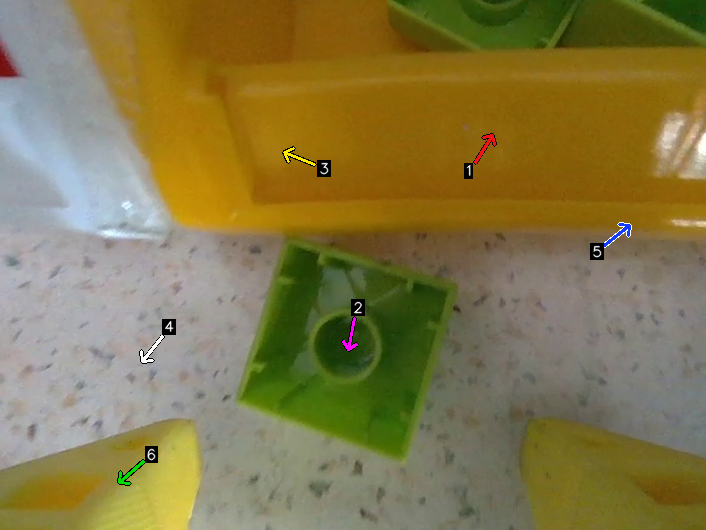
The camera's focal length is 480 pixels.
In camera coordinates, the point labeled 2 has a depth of 10.0 cm.
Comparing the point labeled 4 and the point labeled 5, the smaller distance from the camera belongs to the point labeled 5.
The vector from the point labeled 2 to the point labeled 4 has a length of 5.0 cm.
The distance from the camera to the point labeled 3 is 6.7 cm.
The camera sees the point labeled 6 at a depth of 6.6 cm.
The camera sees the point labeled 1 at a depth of 6.3 cm.
